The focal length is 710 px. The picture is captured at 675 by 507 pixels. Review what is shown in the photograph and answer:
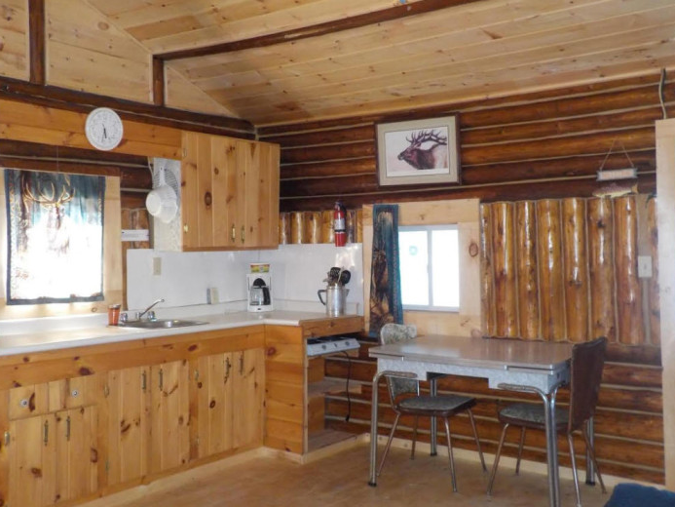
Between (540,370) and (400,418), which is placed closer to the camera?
(540,370)

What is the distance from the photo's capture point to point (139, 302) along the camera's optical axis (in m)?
4.99

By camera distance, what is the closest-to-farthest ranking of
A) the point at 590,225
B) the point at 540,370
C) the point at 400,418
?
the point at 540,370 < the point at 590,225 < the point at 400,418

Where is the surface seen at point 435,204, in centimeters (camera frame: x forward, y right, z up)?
(509, 70, 35)

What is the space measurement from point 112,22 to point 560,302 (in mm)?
3477

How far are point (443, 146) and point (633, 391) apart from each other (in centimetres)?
203

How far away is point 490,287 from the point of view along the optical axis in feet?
15.9

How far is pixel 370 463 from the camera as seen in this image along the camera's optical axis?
15.1 ft

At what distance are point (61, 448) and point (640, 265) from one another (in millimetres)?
3498

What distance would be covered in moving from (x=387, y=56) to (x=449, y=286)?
168cm

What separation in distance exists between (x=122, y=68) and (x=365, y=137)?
5.96 ft

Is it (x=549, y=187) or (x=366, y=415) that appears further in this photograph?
(x=366, y=415)

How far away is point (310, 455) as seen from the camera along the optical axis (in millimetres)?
4995

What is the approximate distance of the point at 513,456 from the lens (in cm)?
476

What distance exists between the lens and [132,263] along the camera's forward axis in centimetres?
493

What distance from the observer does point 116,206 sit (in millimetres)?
4809

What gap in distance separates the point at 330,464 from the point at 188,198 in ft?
6.82

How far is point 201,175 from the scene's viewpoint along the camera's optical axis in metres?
4.99

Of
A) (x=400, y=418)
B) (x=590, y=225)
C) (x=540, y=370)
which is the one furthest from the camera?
(x=400, y=418)

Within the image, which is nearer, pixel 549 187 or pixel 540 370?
pixel 540 370

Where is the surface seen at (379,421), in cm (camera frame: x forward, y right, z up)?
(543, 32, -128)

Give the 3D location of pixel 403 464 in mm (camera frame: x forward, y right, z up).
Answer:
(4881, 455, -1447)

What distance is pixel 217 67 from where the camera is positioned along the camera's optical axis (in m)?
5.09
